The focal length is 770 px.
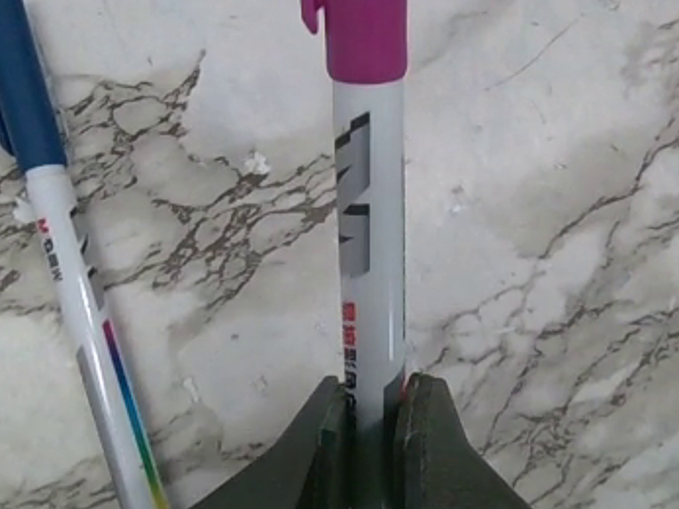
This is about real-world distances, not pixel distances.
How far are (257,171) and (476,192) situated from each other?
0.192 feet

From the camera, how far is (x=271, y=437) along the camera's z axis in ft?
0.638

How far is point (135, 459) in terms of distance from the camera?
0.596 ft

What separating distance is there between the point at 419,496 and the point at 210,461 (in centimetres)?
11.6

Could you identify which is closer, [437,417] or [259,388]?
[437,417]

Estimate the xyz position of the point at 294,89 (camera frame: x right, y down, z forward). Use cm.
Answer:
(-1.1, -4.3, 20.4)

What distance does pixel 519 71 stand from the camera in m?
0.213

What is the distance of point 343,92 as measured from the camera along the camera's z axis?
0.104m

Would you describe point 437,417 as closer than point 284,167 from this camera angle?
Yes

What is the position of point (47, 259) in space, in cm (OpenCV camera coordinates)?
(-6.7, 0.1, 18.4)

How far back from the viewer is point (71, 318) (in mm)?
183

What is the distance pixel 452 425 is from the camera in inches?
4.52

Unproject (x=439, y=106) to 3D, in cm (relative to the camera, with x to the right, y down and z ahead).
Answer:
(2.7, -4.0, 20.9)

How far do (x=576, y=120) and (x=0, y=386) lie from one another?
0.164 meters

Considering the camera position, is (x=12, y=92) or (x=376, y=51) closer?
(x=376, y=51)

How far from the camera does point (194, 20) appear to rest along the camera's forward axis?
7.99 inches

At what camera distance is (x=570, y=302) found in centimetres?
20.8

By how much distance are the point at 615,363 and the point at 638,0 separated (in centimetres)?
10.6

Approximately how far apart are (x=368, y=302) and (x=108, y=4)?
12.6cm

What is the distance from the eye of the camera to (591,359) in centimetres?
20.7

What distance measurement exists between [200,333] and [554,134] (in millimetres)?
110

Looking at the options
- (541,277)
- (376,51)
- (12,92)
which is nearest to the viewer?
(376,51)

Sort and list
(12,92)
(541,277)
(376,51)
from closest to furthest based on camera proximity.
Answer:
(376,51) → (12,92) → (541,277)
